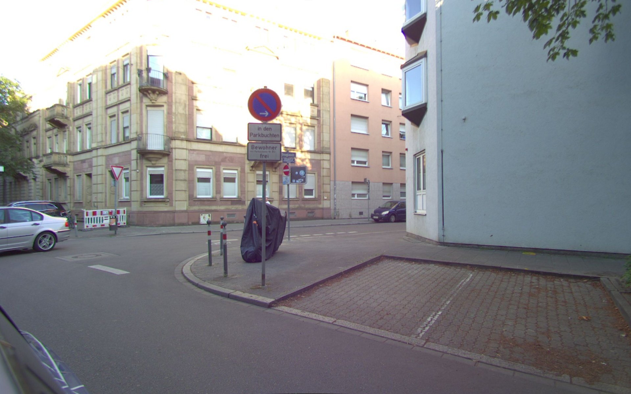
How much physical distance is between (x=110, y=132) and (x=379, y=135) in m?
20.6

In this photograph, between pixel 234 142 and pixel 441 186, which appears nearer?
pixel 441 186

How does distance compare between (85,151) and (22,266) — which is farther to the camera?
(85,151)

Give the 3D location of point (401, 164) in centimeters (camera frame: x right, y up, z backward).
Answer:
(874, 291, -3144)

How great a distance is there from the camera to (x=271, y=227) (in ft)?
27.1

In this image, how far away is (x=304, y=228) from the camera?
20316 mm

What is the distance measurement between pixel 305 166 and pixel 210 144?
10.7 m

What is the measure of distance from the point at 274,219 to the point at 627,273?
7176 mm

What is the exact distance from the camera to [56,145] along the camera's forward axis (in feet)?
90.8

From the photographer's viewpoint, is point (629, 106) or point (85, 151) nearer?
point (629, 106)

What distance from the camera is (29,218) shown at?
35.3 feet

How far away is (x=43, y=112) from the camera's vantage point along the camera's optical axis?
2889 centimetres

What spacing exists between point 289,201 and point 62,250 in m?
14.9

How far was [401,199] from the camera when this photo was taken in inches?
1194

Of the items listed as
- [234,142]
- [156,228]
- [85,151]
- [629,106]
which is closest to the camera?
[629,106]

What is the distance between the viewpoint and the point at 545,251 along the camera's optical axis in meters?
8.18

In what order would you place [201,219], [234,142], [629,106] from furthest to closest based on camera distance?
[234,142], [201,219], [629,106]

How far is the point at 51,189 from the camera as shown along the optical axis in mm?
27716

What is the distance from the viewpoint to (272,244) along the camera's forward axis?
830 cm

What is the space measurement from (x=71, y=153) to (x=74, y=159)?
54 cm

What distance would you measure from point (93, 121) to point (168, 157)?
805cm

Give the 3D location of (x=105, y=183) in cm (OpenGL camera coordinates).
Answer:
(-1387, 79, -2213)

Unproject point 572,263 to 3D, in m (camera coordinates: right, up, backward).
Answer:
(5.65, -1.41, -7.06)
